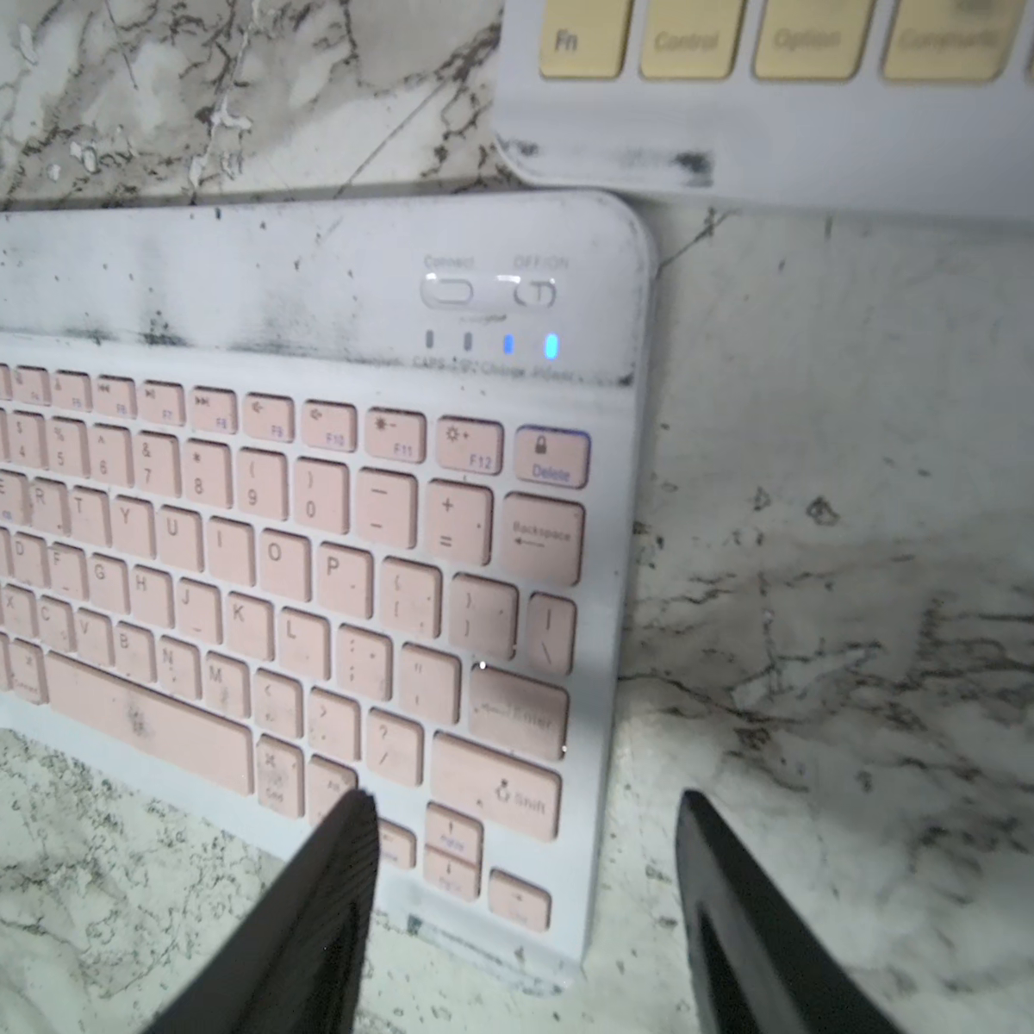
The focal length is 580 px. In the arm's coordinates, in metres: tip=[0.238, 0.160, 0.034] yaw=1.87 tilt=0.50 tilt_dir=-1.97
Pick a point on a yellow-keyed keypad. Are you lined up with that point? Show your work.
Yellow-keyed keypad: pixel (809, 45)
Where the gripper would land: (579, 748)
Gap right in the image ≈ 0.034 m
Gap up in the image ≈ 0.113 m
Image right, in the arm's axes = (cos(yaw), sin(yaw)) = (cos(1.87), sin(1.87)) = (-0.295, 0.956)
Image up, in the arm's axes = (-sin(yaw), cos(yaw)) = (-0.956, -0.295)
Move = gap right × image right + gap up × image up = 0.034 × (-0.295, 0.956) + 0.113 × (-0.956, -0.295) = (-0.118, -0.001) m
Goal = tip + move = (0.238, 0.160) + (-0.118, -0.001) = (0.120, 0.159) m
Length of the move = √((-0.118)² + (-0.001)²) = 0.118 m
Lined up (within 0.02 m)? 0.118 ≥ 0.02, so no
